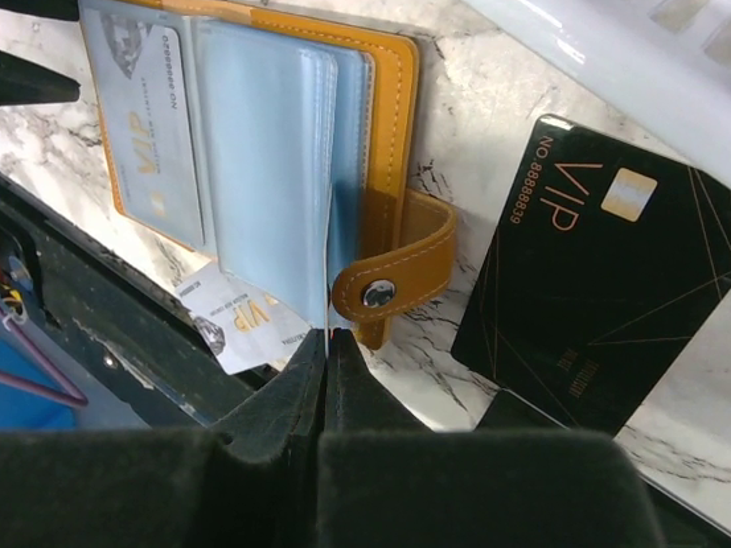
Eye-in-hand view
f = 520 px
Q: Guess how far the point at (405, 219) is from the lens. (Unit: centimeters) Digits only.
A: 15.4
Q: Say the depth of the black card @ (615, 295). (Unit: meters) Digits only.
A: 0.132
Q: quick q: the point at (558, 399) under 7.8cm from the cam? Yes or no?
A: No.
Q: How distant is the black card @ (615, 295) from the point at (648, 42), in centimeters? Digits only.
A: 7.6
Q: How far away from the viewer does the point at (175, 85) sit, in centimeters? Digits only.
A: 17.9
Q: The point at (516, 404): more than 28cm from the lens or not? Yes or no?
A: No.
